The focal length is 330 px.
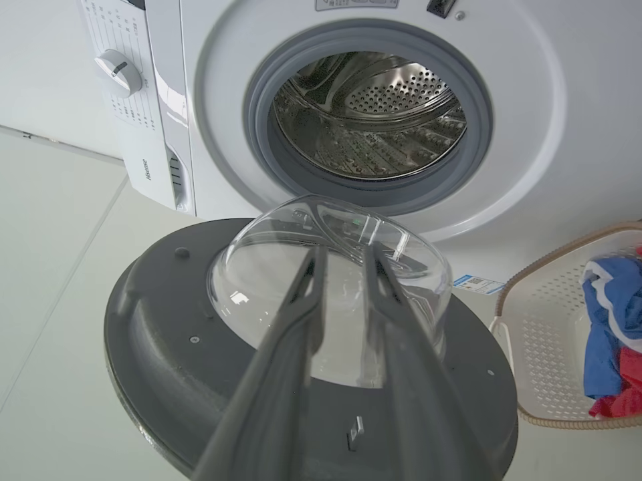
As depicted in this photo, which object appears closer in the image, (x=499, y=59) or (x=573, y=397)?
(x=499, y=59)

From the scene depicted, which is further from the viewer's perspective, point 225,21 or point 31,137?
point 31,137

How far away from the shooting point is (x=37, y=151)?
1.571 metres

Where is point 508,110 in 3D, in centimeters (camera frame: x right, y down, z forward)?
(22.7, -15.8, 38.8)

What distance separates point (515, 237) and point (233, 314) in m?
0.504

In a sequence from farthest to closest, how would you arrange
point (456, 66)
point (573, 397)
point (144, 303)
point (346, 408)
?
point (573, 397)
point (456, 66)
point (144, 303)
point (346, 408)

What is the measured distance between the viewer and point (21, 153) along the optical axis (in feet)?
5.097

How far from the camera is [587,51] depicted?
29.9 cm

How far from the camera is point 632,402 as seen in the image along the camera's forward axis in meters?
0.387

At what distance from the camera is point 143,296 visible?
319mm

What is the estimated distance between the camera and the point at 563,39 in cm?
29.4

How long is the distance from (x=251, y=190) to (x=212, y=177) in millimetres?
74

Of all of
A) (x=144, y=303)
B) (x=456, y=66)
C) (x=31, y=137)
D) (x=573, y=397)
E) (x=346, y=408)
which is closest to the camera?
(x=346, y=408)

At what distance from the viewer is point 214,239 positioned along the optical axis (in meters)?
0.429

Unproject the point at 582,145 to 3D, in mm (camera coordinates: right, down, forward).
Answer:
(327, -119, 391)

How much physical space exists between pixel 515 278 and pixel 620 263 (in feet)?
0.527

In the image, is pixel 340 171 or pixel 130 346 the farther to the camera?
pixel 340 171

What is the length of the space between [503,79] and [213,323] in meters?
0.402

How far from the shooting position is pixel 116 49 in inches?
15.74

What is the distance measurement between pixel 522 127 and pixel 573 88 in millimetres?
75

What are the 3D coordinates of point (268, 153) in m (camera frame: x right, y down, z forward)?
(-0.081, -0.134, 0.513)

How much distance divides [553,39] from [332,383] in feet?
1.240

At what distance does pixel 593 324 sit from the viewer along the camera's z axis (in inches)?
18.26
